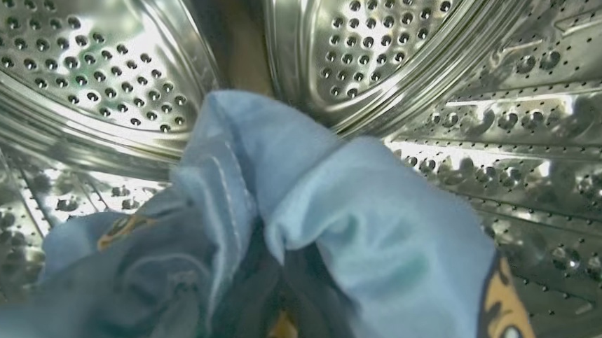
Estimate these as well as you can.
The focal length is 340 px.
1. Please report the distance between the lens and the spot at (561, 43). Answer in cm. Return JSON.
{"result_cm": 22.8}
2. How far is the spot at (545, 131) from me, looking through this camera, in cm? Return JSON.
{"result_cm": 22.4}
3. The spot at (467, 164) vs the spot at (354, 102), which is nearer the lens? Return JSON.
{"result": "spot at (467, 164)"}
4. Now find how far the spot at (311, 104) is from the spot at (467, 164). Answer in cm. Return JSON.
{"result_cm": 14.0}
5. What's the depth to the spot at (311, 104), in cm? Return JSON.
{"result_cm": 31.7}
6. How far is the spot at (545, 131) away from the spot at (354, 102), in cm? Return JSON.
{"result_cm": 15.2}
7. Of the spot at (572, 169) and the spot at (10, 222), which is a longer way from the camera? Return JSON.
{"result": "spot at (10, 222)"}
